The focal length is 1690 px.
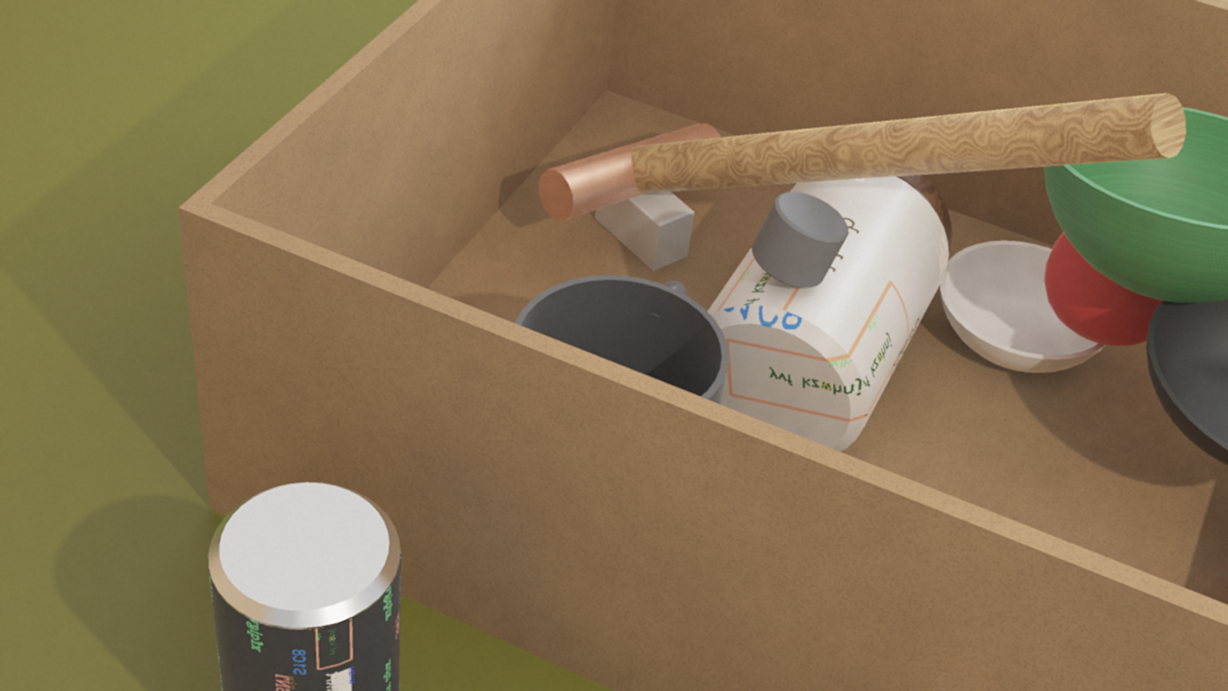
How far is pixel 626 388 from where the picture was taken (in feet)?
1.94

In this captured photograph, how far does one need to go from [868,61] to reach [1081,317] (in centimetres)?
20.2

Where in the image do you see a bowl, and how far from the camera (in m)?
[1010, 309], 0.898 m

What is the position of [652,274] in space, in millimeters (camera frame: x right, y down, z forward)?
(20, -37, 898)

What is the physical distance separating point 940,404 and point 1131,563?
123mm

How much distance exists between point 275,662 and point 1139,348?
51.2 cm

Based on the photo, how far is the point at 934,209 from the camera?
842 mm

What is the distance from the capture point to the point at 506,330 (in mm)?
607

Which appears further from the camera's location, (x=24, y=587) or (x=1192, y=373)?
(x=1192, y=373)

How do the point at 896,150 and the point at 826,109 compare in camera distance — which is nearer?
the point at 896,150

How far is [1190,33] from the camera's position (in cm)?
84.1

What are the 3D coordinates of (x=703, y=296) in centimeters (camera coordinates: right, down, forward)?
(4.7, -2.6, 88.9)

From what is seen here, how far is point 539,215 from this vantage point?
0.93 metres

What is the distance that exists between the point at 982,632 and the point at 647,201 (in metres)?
0.37

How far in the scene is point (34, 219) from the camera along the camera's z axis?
890 mm

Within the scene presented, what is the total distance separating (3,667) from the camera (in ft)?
2.24

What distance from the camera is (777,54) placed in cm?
95.4

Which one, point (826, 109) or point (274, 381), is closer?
point (274, 381)
